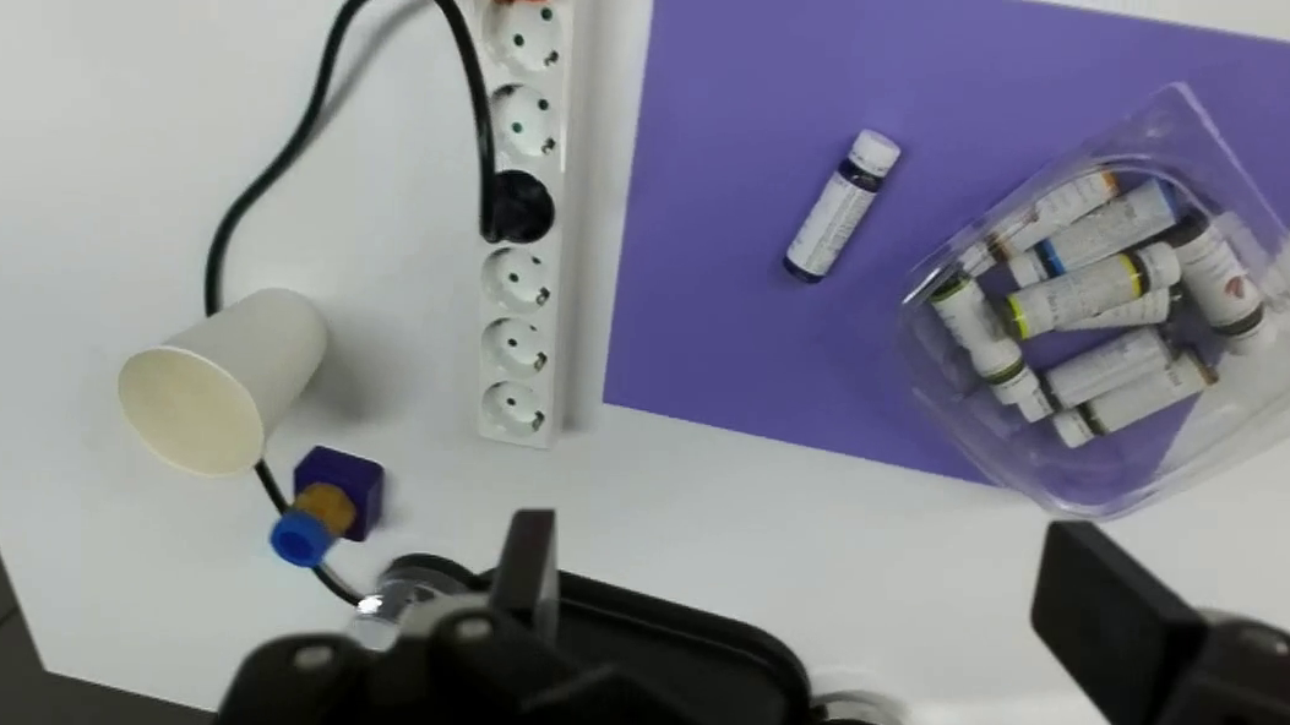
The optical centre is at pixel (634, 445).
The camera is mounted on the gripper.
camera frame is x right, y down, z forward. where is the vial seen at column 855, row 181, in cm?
[10.9, -13.0, 44.3]
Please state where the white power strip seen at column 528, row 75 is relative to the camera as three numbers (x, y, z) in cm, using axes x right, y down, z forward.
[-5.2, -18.2, 44.2]
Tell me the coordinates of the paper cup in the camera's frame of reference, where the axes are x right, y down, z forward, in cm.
[-23.5, -3.2, 49.7]
